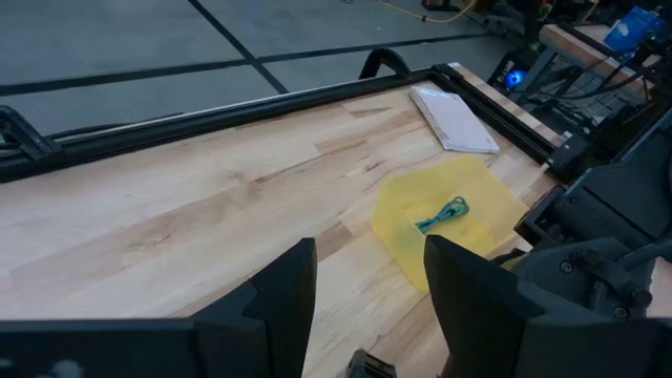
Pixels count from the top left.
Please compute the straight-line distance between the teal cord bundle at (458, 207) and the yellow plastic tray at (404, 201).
8.0cm or so.
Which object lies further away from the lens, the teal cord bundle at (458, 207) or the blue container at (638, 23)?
Farther: the blue container
